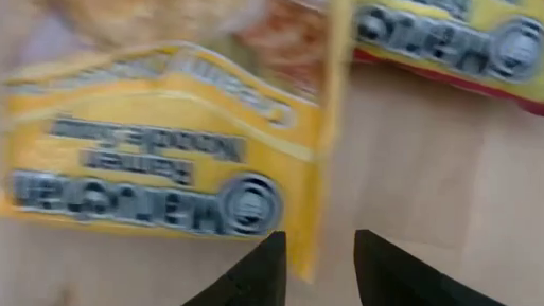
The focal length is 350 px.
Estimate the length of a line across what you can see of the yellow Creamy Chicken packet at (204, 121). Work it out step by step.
Real size ≈ 12.3 cm
Edges: (3, 96), (331, 137)
Size in pixels = √((331 − 3)² + (137 − 96)²) = 331 px
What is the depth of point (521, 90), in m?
0.125
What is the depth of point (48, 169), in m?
0.118
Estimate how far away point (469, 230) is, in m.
0.144
